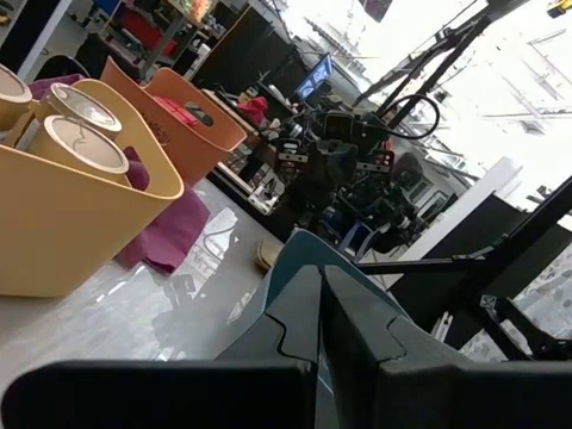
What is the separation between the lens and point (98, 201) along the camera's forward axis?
0.742 ft

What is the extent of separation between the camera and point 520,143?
15.291ft

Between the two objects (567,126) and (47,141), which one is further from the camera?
(567,126)

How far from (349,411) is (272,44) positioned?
479.4 cm

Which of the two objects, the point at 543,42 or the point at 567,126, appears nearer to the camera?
the point at 543,42

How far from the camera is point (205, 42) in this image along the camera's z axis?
494.6cm

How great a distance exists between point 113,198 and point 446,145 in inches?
214.73

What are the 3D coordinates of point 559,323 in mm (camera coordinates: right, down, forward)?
(1917, 765, 2667)

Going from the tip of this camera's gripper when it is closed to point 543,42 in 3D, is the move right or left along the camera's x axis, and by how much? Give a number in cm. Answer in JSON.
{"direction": "right", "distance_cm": 253.4}

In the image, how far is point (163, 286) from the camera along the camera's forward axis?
1.281 ft

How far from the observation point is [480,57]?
14.914 feet

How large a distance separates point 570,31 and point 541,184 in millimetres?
1647

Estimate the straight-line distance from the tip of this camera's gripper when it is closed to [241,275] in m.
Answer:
0.430

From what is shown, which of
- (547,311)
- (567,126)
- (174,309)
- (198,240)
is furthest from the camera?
(567,126)

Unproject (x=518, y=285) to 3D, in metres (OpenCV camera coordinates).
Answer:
(1.996, 0.608, 3.273)

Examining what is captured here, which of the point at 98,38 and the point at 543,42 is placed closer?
the point at 98,38

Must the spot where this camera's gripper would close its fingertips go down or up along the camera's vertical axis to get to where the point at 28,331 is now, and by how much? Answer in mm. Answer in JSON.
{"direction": "down", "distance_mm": 57}

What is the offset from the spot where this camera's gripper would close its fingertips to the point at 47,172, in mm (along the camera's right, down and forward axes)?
(-132, -42, 86)

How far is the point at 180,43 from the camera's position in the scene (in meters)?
4.861

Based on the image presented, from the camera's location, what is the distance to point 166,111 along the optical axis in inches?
17.63

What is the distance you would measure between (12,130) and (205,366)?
27.7cm

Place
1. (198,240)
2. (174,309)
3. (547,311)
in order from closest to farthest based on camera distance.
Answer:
1. (174,309)
2. (198,240)
3. (547,311)

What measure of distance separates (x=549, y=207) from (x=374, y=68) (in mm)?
4218

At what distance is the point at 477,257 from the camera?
0.755 metres

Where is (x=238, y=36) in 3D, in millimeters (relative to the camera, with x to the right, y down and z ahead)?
(-566, -2140, 4645)

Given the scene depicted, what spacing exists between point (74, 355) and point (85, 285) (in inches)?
2.83

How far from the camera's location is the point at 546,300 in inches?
114.75
